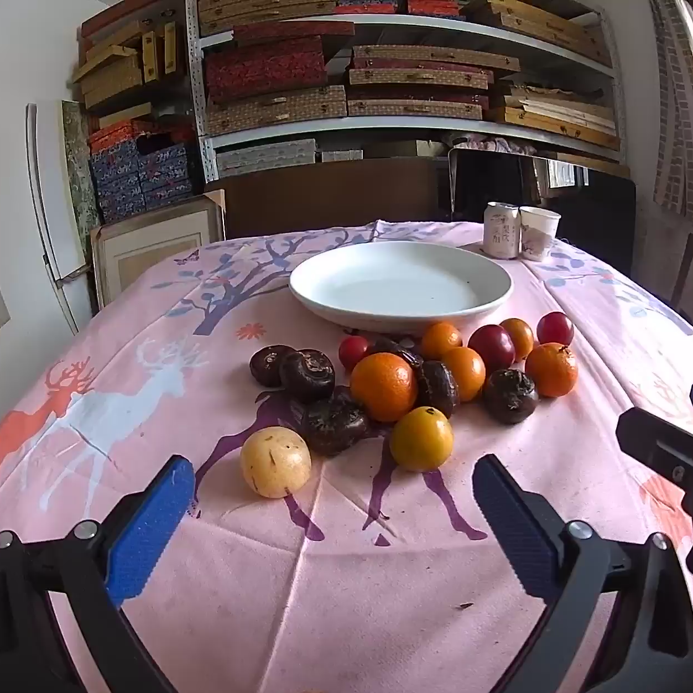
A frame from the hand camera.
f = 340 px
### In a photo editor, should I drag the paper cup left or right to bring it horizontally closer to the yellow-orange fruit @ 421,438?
Left

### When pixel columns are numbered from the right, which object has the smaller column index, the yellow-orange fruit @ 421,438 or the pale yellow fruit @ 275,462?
The yellow-orange fruit

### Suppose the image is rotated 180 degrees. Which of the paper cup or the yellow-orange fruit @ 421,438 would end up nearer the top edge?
The yellow-orange fruit

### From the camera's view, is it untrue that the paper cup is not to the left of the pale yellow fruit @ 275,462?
No

